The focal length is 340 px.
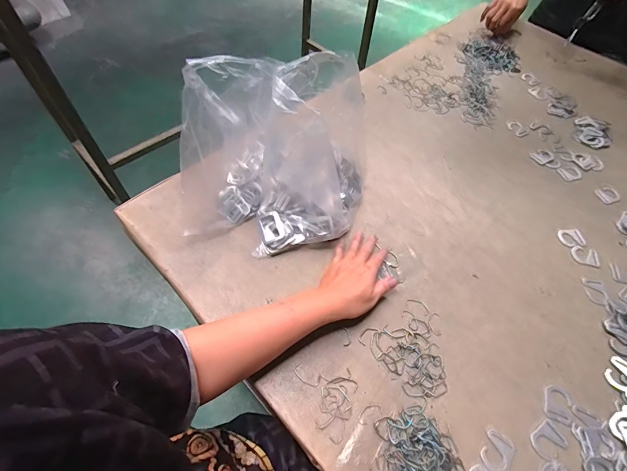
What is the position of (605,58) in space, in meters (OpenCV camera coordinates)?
(0.825, -0.501, 0.968)

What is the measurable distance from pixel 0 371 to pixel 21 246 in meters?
1.713

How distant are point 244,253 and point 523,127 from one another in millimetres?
681

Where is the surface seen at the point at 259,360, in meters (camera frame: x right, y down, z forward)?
(-0.065, 0.149, 0.412)

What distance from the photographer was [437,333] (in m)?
0.496

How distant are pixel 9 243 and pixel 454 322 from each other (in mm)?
1812

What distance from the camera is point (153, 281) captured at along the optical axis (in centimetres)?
147.0

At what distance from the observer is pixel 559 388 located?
1.541ft

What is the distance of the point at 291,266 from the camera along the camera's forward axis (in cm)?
54.0

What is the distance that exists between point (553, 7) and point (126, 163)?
1.508m

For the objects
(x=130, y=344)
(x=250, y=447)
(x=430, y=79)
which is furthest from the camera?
(x=430, y=79)

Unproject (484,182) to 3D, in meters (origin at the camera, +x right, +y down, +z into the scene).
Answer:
(0.332, -0.102, 0.665)

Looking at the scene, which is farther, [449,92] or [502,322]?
[449,92]

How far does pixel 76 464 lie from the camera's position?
0.581 ft

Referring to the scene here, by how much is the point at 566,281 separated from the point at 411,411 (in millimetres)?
347

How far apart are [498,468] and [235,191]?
537 mm

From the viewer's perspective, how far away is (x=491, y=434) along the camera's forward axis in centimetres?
43.3

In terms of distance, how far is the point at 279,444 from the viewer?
511 millimetres

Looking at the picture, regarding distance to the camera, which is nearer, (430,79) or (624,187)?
(624,187)

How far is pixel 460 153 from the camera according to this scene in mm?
714

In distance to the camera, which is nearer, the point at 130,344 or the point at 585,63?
the point at 130,344

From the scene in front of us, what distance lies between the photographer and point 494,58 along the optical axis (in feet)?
2.976

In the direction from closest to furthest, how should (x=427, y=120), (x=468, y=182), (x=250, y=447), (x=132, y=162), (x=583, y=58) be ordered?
(x=250, y=447)
(x=468, y=182)
(x=427, y=120)
(x=583, y=58)
(x=132, y=162)
